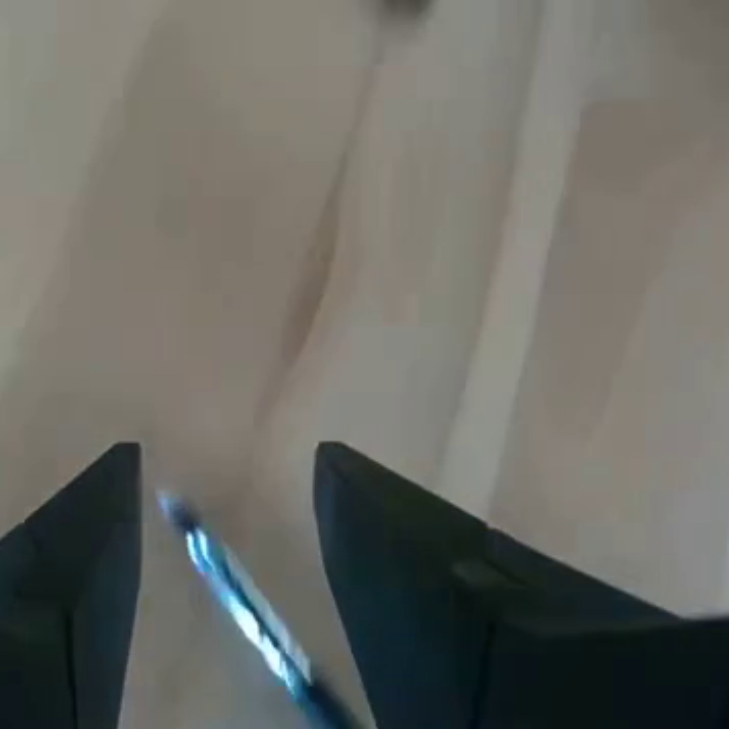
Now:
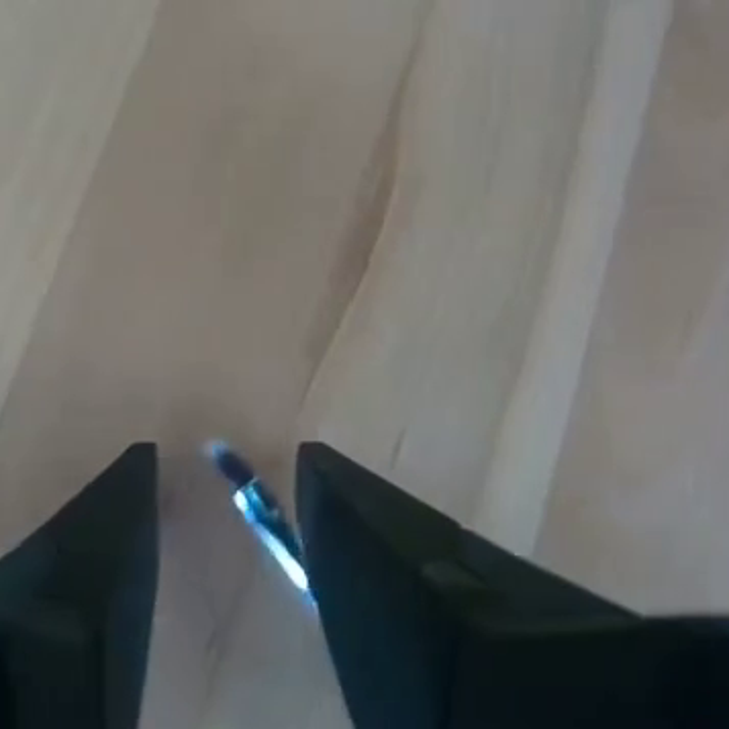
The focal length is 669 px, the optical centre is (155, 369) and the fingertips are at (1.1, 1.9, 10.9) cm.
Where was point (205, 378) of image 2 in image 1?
[169, 412]
